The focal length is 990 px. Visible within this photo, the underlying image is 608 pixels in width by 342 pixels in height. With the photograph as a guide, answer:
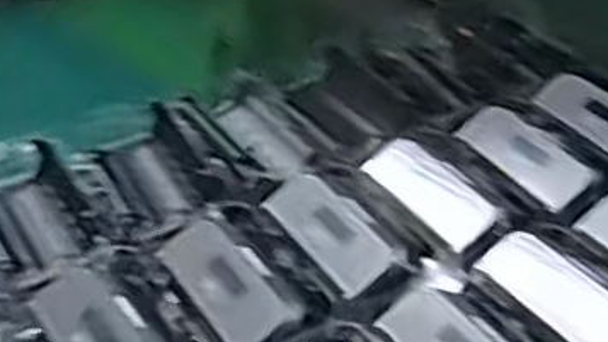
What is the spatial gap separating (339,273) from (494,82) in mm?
191

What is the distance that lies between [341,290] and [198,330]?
0.07m

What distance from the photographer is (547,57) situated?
22.95 inches

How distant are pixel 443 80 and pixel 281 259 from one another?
0.18 m

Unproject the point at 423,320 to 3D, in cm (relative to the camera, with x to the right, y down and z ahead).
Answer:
(4.9, 6.1, 40.6)

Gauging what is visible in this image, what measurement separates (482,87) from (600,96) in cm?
6.8

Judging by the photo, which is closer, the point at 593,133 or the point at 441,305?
the point at 441,305

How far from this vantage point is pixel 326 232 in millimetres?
462

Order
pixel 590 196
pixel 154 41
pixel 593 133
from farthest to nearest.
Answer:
1. pixel 154 41
2. pixel 593 133
3. pixel 590 196

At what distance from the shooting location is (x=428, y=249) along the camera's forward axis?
469 mm

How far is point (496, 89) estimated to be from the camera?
1.878 feet

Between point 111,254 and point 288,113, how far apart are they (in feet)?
0.47

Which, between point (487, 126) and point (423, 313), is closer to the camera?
point (423, 313)

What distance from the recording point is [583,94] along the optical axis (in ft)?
1.79

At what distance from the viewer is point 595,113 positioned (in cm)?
53.6

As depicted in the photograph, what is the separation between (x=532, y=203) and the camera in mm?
486

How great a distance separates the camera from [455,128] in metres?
0.54

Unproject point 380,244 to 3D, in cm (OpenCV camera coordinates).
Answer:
(3.4, 3.3, 44.6)

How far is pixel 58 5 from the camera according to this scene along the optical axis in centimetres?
91.3

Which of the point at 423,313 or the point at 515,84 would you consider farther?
the point at 515,84

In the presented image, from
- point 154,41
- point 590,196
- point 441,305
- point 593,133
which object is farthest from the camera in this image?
point 154,41

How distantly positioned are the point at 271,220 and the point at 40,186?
0.12 m

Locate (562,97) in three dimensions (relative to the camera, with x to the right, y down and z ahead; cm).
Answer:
(14.5, -4.1, 55.1)
